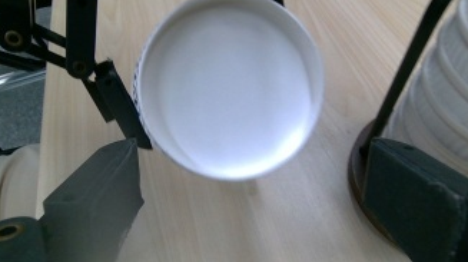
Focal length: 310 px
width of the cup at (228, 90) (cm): 5.7
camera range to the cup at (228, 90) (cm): 9.8
